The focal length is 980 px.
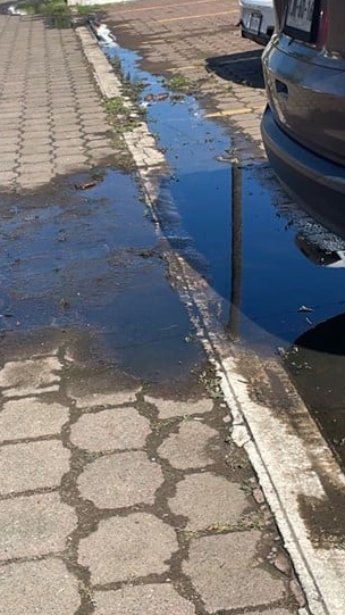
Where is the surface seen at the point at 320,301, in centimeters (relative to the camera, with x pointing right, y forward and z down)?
(67, 445, -3)

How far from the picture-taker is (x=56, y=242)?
554 cm

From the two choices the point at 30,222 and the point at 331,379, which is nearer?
the point at 331,379

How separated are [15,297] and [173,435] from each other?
1.63m

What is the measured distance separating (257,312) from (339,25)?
1.51 meters

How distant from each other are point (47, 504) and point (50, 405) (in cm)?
68

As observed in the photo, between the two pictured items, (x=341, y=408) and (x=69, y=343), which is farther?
(x=69, y=343)

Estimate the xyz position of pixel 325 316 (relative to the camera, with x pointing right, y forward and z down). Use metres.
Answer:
(0.67, 4.29, 0.04)

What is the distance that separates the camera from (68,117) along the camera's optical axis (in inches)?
353

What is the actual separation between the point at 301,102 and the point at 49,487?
1670mm

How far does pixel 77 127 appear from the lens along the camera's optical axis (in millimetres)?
8496

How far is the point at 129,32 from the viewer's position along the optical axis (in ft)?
52.4

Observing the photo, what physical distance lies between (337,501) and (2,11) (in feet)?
72.5

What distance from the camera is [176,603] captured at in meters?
2.61

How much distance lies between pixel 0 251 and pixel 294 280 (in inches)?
67.9

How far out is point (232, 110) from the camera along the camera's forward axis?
28.3ft

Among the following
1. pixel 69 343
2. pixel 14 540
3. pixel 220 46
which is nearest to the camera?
pixel 14 540

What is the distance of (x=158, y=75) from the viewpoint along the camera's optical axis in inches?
439

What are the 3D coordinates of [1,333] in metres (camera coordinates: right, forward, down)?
(-0.76, 4.39, 0.12)

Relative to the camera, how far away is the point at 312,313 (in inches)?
171

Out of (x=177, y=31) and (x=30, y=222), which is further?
(x=177, y=31)

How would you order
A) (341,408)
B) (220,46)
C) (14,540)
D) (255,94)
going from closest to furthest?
1. (14,540)
2. (341,408)
3. (255,94)
4. (220,46)

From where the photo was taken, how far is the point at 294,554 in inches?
108
